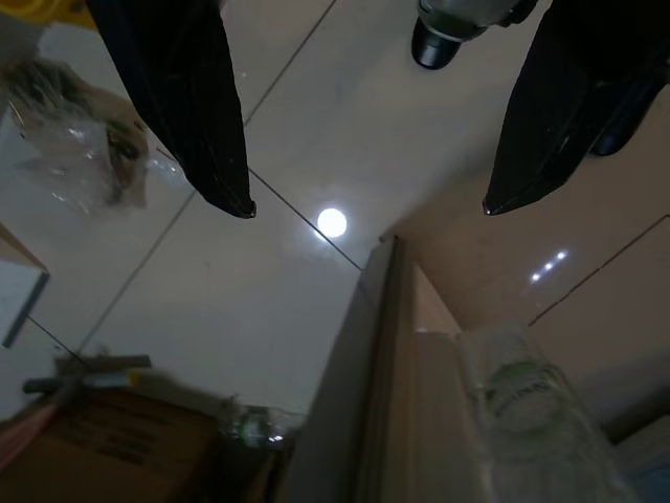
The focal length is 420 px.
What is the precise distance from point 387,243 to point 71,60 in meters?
0.561

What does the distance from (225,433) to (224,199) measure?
32.79 inches

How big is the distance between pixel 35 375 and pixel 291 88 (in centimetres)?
77.7

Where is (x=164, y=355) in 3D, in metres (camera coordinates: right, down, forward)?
(-0.337, 0.192, 0.820)

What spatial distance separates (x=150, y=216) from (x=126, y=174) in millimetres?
79

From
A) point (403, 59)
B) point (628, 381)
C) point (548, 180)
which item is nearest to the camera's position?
point (548, 180)

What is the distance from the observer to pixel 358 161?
649 mm

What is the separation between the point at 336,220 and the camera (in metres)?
0.685

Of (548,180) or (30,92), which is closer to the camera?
(548,180)

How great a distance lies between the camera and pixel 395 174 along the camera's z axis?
2.124 feet

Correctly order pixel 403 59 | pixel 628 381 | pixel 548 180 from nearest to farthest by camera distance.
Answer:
pixel 548 180 → pixel 403 59 → pixel 628 381

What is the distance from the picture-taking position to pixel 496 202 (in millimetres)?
108

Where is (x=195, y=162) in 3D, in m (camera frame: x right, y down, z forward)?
(-0.028, -0.019, 0.082)

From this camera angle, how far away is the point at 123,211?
2.367 ft

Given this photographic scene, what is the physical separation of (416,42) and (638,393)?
75.2cm

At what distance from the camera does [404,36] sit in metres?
0.590

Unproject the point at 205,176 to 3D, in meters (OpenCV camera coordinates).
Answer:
(-0.027, -0.017, 0.086)

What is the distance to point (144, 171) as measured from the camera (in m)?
0.692

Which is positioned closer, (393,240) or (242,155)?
(242,155)

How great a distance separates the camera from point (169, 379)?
836 mm

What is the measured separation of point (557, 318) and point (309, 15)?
2.055ft

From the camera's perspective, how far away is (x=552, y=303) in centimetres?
69.4

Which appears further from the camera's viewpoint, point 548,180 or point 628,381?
point 628,381
